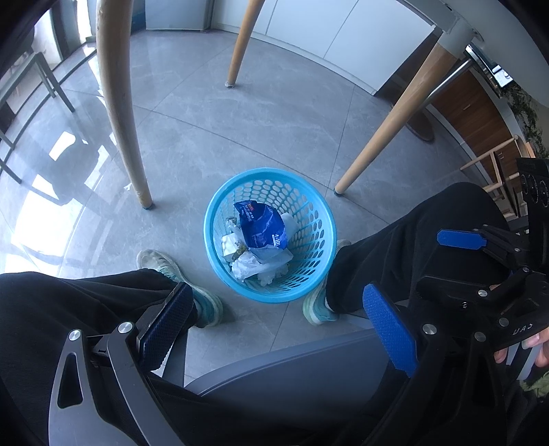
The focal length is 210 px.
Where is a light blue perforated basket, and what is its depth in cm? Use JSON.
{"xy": [309, 274], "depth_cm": 44.0}
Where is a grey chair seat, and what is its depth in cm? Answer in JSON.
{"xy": [292, 371], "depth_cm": 16.8}
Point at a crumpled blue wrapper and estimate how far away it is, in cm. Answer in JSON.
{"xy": [263, 225], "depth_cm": 46.2}
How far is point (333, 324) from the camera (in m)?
0.642
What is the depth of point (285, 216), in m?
0.544
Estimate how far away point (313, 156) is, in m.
0.789
